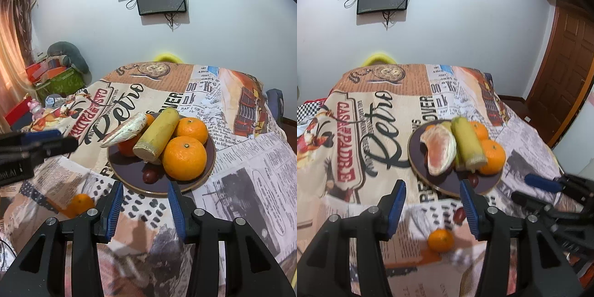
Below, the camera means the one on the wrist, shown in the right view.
> Give the depth of the peeled pomelo segment seen at column 440, row 148 relative to the camera.
about 199 millimetres
> What is the direct line distance between the peeled pomelo segment seen at column 440, row 148 and the spot at column 518, row 221?
about 147 millimetres
> How much distance separates the camera from the spot at column 518, row 221?
about 68 millimetres
> How far do you reckon the small mandarin seen at column 440, row 240 is from the spot at column 463, row 220?
about 50 millimetres
> Does the spot at column 463, row 220 appear deeper in the image than the small mandarin seen at column 440, row 240?
yes
> How far away does the spot at column 529, row 82 sit from the point where this was shot?
about 1755 millimetres
> How far is the spot at column 529, row 82 to the spot at column 498, row 207?
about 2274 millimetres
> How far is the spot at column 413, row 148 from me, looking through this camera?
about 252 millimetres
